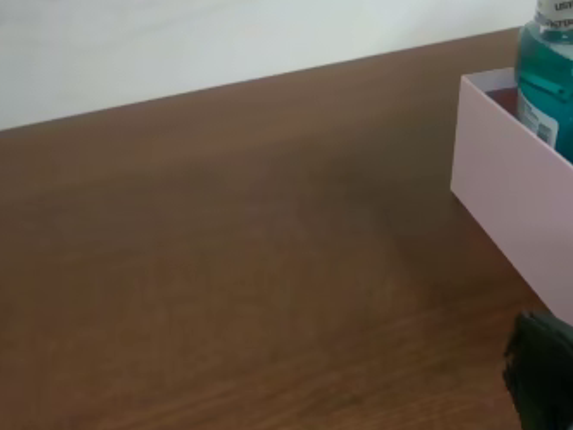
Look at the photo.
- Left or right: where is the green mouthwash bottle at pixel (x=565, y=68) relative to the jaws?
- Right, judging by the image.
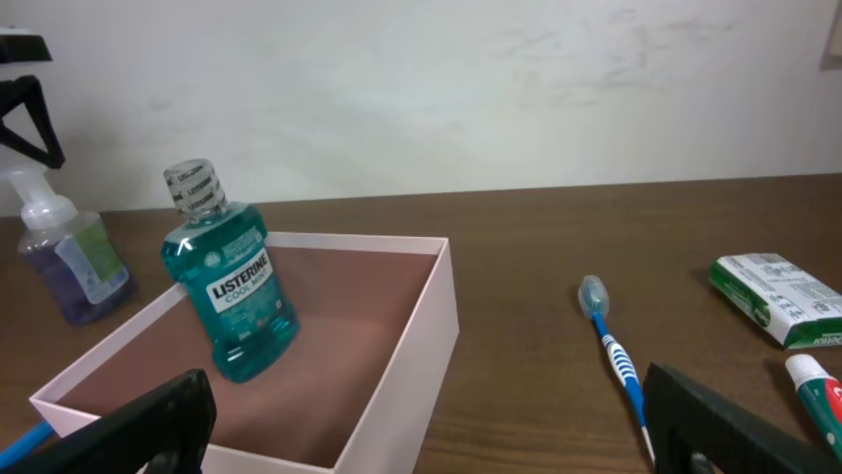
- Left or right: where is the mouthwash bottle at pixel (x=217, y=262) relative to the jaws?
- Left, judging by the image.
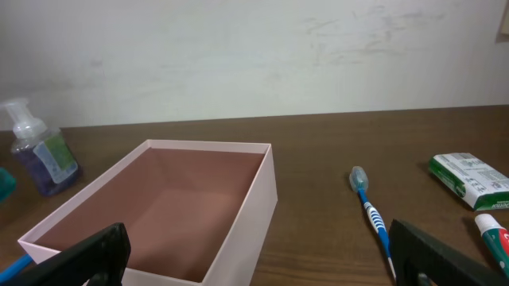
- Left or right: where is the box at pixel (x=475, y=182) relative to the jaws?
- Right, judging by the image.
